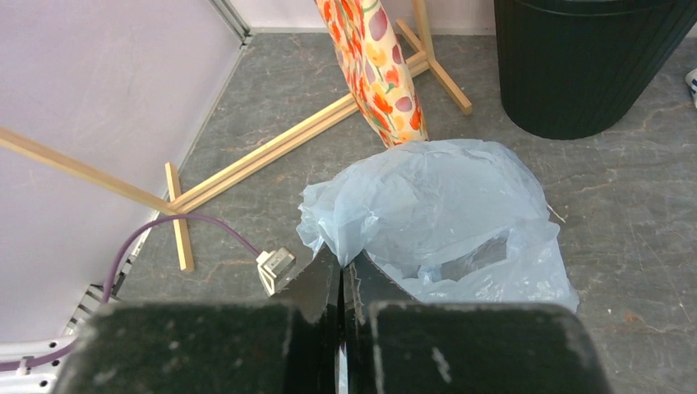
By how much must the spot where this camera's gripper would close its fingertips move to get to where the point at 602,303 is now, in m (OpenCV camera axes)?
(0.321, 0.115, 0.291)

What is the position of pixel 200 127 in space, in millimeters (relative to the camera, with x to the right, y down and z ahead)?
(-347, -167, 839)

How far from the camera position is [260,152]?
688 mm

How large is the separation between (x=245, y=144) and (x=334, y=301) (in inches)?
28.72

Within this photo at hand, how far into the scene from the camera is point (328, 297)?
8.0cm

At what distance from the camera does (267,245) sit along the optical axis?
2.116ft

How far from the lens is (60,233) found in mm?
693

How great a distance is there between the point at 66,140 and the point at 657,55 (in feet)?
2.972

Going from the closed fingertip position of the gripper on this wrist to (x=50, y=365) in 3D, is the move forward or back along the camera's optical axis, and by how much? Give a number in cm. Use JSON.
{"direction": "forward", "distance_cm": 18.6}

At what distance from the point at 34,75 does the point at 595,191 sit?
0.910 meters

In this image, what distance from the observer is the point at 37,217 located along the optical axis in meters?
0.652

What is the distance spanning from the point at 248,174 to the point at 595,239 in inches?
23.48

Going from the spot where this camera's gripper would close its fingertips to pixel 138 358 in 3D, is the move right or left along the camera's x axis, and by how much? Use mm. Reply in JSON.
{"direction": "left", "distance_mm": 17}

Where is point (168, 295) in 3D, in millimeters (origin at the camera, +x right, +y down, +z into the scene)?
(-343, 187, 681)

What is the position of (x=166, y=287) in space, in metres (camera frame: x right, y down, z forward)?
(-0.352, 0.175, 0.690)

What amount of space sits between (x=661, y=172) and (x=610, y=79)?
180mm

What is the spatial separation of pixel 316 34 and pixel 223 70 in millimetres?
262

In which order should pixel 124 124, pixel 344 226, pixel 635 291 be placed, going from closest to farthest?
pixel 344 226, pixel 635 291, pixel 124 124

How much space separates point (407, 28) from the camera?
0.700 metres

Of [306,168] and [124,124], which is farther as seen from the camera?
[124,124]

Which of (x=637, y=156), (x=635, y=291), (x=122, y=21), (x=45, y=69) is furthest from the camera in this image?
(x=122, y=21)

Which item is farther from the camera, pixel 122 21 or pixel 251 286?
pixel 122 21

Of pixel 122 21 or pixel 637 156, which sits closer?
pixel 637 156

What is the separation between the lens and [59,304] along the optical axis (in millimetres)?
722

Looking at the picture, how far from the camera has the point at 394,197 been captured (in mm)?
133

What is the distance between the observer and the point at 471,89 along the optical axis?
62.4cm

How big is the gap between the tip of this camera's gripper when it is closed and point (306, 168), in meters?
0.543
